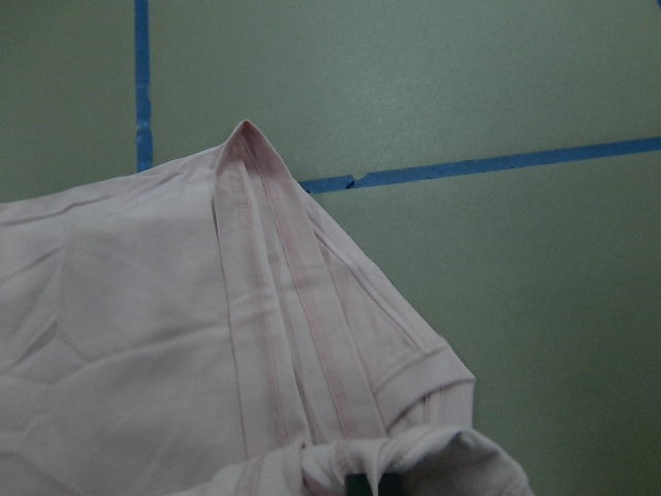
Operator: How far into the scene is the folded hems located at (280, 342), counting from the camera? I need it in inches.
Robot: 10.3 in.
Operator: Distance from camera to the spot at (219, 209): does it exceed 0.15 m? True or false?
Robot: True.
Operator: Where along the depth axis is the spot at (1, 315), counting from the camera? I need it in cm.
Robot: 26.1 cm.
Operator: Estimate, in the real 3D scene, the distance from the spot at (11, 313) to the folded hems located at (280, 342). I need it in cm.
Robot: 14.8 cm.
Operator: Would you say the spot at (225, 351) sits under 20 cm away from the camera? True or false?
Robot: False.
